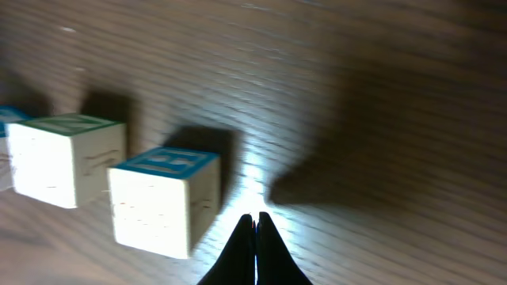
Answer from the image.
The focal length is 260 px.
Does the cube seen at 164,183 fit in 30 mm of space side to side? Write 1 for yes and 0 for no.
0
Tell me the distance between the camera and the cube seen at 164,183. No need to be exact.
approx. 84 mm
